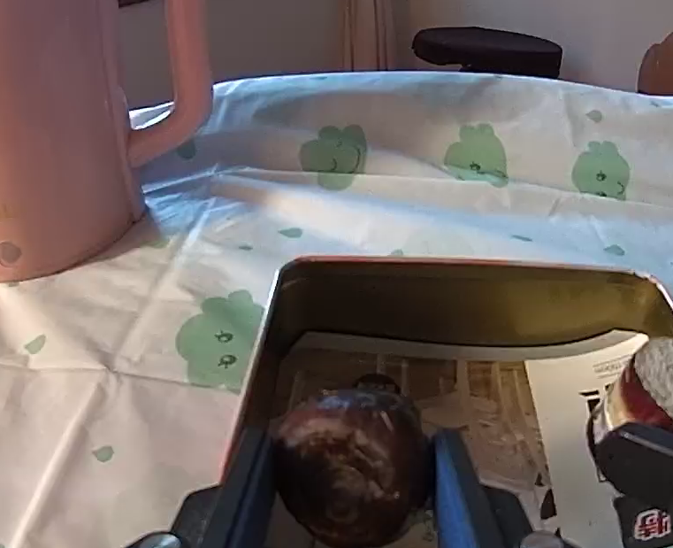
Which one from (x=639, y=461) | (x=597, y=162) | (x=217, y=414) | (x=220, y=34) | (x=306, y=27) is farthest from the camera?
(x=306, y=27)

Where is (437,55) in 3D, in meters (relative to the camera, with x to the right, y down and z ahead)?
(0.376, -0.834, 1.915)

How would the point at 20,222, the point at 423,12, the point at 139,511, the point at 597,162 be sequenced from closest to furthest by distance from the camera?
the point at 139,511 → the point at 20,222 → the point at 597,162 → the point at 423,12

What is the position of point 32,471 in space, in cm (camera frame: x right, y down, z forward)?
(-11.4, 7.1, 16.8)

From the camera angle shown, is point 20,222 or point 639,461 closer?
point 639,461

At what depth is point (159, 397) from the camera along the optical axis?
20.1cm

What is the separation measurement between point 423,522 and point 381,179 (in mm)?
228

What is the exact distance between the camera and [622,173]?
34.3 cm

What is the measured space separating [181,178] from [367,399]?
0.949ft

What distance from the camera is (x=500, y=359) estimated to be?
21.4 cm

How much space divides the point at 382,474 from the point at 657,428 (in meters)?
0.058

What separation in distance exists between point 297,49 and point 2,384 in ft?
6.264

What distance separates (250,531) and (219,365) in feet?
0.439

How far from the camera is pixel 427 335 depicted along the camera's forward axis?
218 mm

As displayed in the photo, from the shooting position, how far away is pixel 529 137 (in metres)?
0.353

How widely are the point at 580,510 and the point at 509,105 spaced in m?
0.294

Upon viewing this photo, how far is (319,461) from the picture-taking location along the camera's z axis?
10.8 cm

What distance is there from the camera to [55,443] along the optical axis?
179mm

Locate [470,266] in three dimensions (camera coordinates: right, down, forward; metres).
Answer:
(0.050, -0.003, 0.197)

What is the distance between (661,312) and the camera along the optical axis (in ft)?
0.586

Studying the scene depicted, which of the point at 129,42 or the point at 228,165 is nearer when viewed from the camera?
the point at 228,165

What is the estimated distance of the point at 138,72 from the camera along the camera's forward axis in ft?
4.040
